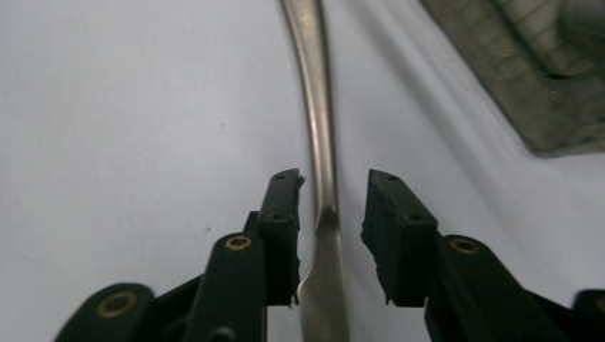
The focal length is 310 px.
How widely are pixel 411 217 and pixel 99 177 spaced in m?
0.130

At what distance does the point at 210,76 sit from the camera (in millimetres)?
138

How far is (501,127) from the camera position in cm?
14.0

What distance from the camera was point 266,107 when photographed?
0.138m

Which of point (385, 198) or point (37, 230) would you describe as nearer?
point (385, 198)

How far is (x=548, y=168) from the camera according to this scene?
5.49 inches

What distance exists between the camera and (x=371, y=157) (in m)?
0.138

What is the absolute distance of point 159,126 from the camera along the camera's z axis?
136mm

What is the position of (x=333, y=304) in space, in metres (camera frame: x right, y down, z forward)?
(0.013, 0.056, 0.130)

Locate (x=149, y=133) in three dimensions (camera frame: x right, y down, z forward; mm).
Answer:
(-67, -17, 136)

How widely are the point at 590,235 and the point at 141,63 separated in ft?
0.705

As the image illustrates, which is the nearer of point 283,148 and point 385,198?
point 385,198

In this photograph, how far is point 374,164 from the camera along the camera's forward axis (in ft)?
0.452

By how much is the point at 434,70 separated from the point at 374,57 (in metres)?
0.028

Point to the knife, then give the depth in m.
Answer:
[318, 107], 0.137 m

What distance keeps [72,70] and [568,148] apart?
8.36 inches

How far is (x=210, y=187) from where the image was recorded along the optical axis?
0.135m
